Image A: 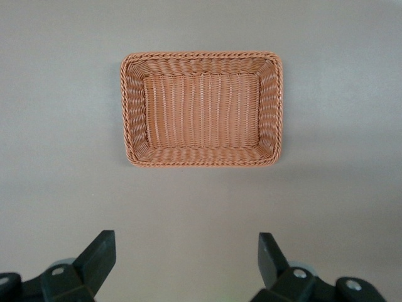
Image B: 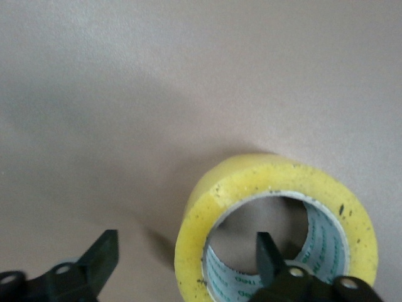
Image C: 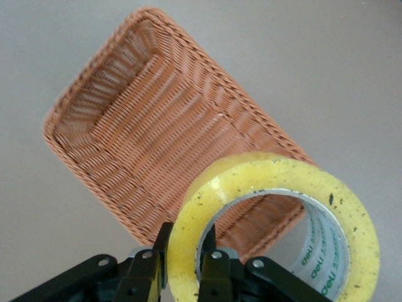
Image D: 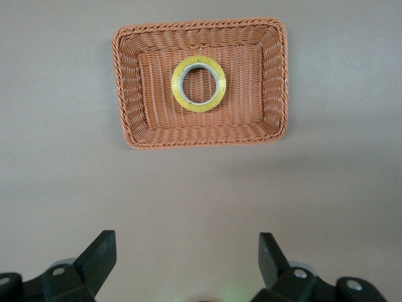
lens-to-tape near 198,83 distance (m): 0.550
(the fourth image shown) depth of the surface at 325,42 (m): 0.535
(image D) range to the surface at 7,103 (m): 0.564
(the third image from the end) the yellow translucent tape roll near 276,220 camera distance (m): 0.172
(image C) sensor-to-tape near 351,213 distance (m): 0.118
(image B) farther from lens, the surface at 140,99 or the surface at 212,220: surface at 140,99
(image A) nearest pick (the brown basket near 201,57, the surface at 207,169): brown basket near 201,57
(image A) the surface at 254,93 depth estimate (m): 0.577
